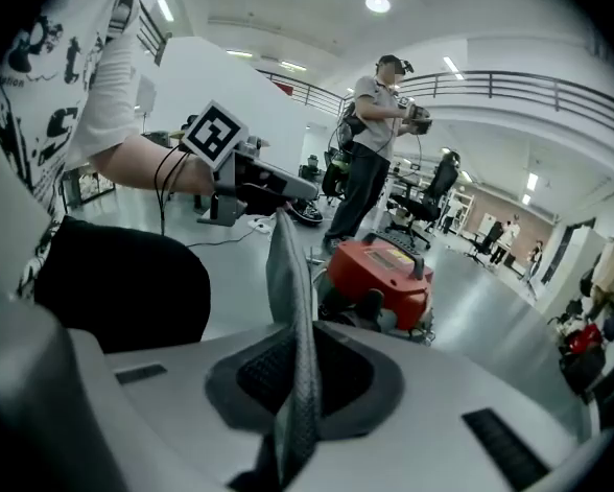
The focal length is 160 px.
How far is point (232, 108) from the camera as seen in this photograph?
8.537 ft

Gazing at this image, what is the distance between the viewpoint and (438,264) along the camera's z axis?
148.3cm

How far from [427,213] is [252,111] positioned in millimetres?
4086

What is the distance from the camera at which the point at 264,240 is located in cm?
119.9

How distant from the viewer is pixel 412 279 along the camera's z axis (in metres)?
0.256

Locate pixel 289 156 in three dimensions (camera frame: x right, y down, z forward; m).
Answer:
(-0.499, -2.597, 4.163)

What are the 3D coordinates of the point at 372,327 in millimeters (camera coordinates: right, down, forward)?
(97, 122, 211)

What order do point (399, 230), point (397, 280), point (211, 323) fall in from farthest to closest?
point (399, 230) > point (211, 323) > point (397, 280)

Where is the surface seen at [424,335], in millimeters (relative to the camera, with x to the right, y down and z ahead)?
(234, 180, 247)

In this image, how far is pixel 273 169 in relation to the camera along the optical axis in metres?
0.199

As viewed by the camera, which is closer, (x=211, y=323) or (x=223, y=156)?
(x=223, y=156)

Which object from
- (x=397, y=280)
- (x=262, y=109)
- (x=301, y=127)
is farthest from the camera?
(x=301, y=127)

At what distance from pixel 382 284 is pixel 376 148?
100.3 cm

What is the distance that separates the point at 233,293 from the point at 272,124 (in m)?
4.289

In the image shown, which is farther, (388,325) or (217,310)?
(217,310)

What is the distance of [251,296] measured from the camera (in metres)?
0.729

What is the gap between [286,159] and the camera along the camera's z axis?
164.08 inches

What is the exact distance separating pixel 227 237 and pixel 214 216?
1015 millimetres

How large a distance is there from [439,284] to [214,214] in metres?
1.614

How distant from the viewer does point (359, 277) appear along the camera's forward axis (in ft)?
0.848

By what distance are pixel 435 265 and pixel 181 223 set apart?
2.577 m

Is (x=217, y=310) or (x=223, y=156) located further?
(x=217, y=310)

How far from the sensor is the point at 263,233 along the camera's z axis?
130.0 centimetres
